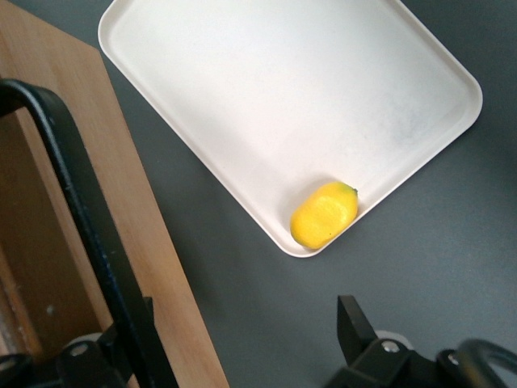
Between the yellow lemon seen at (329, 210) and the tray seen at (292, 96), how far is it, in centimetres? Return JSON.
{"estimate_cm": 14}
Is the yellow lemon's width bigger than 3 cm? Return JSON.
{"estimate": true}
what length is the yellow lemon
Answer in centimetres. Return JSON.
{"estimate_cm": 8}
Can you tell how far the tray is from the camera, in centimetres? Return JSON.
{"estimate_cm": 35}
